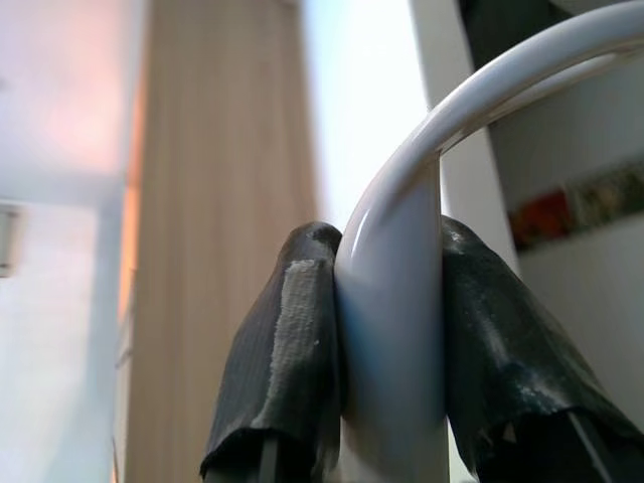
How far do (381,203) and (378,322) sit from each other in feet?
0.064

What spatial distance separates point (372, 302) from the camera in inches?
2.66

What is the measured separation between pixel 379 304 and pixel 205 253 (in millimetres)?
844

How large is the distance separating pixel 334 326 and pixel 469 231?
33 millimetres

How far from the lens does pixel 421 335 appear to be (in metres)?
0.068

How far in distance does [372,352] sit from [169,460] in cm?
89.0

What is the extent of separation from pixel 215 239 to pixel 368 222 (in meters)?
0.847

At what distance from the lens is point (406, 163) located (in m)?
0.065

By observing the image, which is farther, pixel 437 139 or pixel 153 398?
pixel 153 398

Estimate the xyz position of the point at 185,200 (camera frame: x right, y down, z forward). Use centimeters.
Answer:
(-28.2, -7.4, 87.4)

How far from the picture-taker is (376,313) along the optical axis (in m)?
0.068

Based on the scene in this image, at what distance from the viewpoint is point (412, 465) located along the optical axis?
7.3cm

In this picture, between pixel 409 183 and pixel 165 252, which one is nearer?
pixel 409 183

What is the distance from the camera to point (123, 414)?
0.803 m

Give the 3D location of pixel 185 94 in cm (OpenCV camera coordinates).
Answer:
(-29.1, -31.1, 90.2)

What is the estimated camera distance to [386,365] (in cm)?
6.8

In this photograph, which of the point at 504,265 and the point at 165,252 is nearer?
the point at 504,265

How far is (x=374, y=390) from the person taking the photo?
7.0cm

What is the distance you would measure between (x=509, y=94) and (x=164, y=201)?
0.875 m

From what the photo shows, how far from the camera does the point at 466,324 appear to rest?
61 millimetres

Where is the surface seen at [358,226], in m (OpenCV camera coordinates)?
(0.007, -0.001, 0.068)
